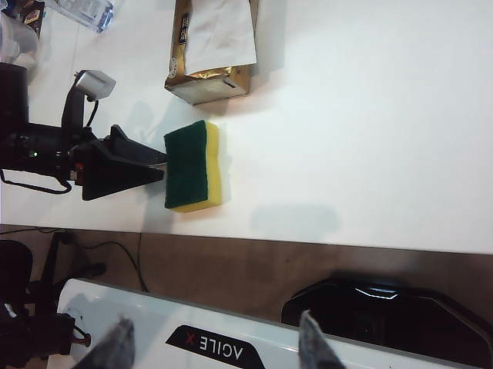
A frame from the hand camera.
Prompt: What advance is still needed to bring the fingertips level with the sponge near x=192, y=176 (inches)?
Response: That'd be 11.9 inches.

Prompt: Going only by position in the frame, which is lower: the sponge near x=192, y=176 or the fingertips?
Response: The fingertips are lower in the frame.

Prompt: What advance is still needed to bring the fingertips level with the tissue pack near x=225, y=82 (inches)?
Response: That'd be 13.6 inches.

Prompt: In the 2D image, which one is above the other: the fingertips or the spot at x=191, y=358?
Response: In the 2D image, the fingertips are above the spot at x=191, y=358.

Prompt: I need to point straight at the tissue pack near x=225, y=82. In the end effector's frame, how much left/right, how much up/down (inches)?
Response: Move 1.1 inches left and 1.2 inches down.

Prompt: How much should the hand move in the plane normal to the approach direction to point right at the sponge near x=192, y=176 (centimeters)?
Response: It's 6.8 centimeters left and 13.2 centimeters down.

